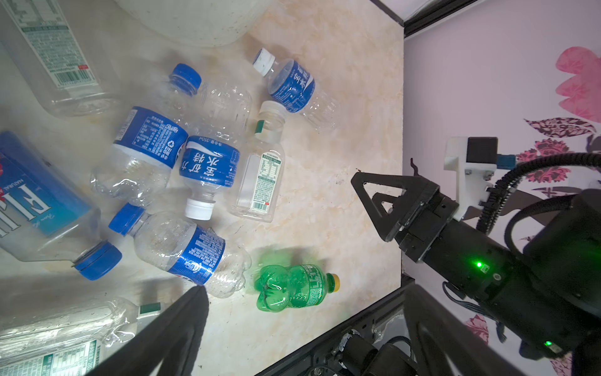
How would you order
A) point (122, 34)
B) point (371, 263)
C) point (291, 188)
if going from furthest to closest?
point (371, 263) > point (291, 188) > point (122, 34)

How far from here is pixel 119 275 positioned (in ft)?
0.79

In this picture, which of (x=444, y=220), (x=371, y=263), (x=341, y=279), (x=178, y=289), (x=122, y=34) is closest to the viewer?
(x=444, y=220)

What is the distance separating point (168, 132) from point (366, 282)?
20.02 inches

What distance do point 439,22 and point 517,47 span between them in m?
0.20

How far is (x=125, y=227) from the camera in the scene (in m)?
0.22

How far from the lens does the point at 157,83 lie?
0.844 feet

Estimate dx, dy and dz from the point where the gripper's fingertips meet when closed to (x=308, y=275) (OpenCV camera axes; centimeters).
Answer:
(0.9, 9.7, 25.0)

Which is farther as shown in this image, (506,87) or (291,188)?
(506,87)

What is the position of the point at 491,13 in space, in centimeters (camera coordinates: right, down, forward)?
(44.7, -36.8, 49.8)

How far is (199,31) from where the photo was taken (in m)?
0.25

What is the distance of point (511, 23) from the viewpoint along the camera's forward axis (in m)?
0.47

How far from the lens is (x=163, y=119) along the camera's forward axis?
0.708ft

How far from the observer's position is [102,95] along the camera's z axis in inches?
7.52

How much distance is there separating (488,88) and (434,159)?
19.4 cm

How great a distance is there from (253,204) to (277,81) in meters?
0.17

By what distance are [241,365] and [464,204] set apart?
1.251ft

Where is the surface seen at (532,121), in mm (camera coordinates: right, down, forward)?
(492, -115, 451)

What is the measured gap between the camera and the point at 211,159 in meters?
0.24

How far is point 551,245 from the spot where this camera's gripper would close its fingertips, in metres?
0.19

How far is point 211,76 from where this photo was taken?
0.30 m

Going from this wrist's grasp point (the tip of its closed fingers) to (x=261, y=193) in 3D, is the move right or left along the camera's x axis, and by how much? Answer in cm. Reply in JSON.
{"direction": "left", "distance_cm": 5.6}

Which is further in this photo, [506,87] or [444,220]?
[506,87]

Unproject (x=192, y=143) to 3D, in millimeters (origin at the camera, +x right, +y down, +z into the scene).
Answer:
(-127, -38, 239)

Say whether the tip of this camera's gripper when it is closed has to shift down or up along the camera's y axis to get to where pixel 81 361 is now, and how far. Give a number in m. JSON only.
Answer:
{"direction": "down", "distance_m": 0.097}

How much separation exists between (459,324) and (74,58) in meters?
0.30

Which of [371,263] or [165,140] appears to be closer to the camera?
[165,140]
